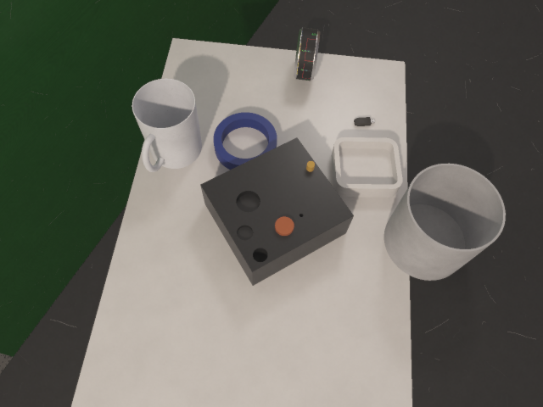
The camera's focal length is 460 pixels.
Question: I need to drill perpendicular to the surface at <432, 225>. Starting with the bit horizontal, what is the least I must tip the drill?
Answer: Roughly 90 degrees.

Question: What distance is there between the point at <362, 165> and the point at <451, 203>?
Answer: Roughly 14.6 cm.

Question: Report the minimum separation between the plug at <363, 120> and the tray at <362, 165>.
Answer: Roughly 4.1 cm.

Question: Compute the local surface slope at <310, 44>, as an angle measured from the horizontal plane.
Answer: Roughly 21 degrees.

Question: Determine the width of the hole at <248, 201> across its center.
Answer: Roughly 3.3 cm.

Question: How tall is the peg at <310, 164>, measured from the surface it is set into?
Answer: Roughly 1.1 cm.

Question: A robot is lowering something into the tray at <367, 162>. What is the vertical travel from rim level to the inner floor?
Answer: Roughly 2.1 cm.

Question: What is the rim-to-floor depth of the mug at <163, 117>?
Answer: Roughly 10.9 cm.

